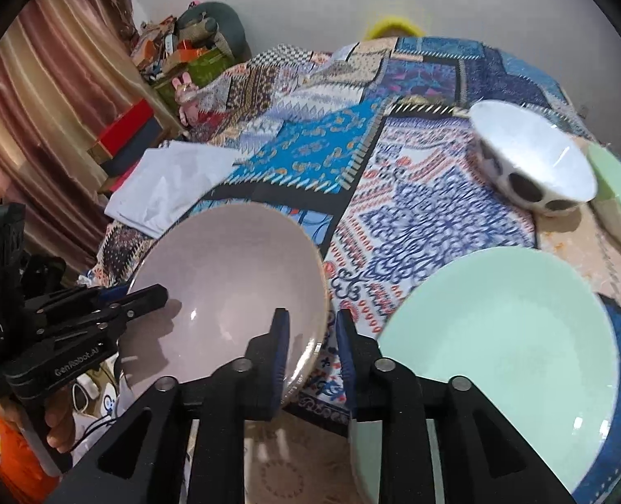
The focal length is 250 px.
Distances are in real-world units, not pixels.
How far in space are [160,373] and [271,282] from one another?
98 millimetres

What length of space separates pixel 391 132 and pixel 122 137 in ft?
2.928

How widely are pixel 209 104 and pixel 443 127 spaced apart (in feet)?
2.615

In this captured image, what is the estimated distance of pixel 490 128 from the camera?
17.6 cm

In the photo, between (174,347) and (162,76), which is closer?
(174,347)

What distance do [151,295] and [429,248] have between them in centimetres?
19.4

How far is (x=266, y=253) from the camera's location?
0.527ft

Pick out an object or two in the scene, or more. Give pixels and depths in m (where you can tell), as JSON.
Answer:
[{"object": "small green bowl", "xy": [616, 194]}, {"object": "pale green plate", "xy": [502, 333], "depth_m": 0.112}, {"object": "wide pink bowl", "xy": [231, 280], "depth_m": 0.170}]

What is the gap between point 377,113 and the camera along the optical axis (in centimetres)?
28.0

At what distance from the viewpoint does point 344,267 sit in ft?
0.590

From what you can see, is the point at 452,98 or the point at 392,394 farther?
the point at 452,98

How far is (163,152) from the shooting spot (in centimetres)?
59.3

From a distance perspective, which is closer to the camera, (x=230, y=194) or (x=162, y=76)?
(x=230, y=194)

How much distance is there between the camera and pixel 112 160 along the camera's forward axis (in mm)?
639

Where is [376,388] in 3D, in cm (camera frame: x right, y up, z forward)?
(2.1, -4.3, 7.0)

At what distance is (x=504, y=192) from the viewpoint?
0.507ft

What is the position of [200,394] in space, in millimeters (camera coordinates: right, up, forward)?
(-34, -45, 65)

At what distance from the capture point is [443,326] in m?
0.121
